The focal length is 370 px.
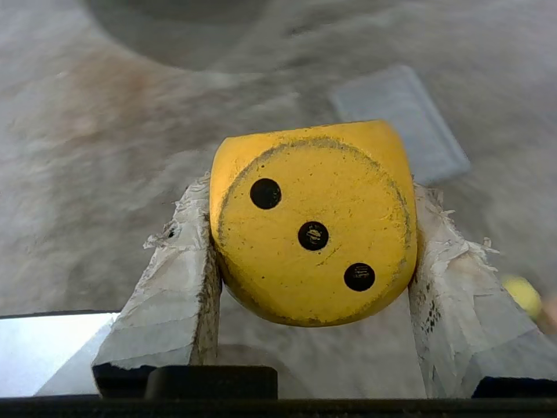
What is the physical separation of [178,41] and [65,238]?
0.537m

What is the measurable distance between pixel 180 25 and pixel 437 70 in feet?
2.062

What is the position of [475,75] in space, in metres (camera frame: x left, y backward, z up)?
(-0.421, -0.793, 0.285)

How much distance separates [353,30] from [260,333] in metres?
0.705

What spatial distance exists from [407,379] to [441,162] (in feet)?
1.319

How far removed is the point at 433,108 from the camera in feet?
2.520

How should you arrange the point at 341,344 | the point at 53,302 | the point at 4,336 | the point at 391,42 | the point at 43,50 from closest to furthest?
the point at 4,336 → the point at 341,344 → the point at 53,302 → the point at 391,42 → the point at 43,50

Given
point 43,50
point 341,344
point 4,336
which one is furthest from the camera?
point 43,50

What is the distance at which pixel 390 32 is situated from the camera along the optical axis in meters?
0.858

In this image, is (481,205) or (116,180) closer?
(481,205)

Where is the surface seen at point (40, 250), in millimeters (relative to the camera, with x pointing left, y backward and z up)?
(488, -755, -85)

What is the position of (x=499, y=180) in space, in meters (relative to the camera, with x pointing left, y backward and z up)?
(-0.420, -0.703, 0.054)

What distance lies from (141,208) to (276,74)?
420mm

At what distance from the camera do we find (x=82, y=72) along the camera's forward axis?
3.011 ft

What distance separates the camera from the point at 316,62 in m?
0.847

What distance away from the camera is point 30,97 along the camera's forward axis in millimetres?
907

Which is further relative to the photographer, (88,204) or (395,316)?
(88,204)

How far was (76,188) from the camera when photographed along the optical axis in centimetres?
79.8

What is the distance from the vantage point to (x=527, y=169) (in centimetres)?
70.5

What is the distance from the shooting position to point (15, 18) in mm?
1017

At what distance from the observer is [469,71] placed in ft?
2.617

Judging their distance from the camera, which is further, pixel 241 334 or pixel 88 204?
pixel 88 204

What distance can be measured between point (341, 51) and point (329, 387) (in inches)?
27.53
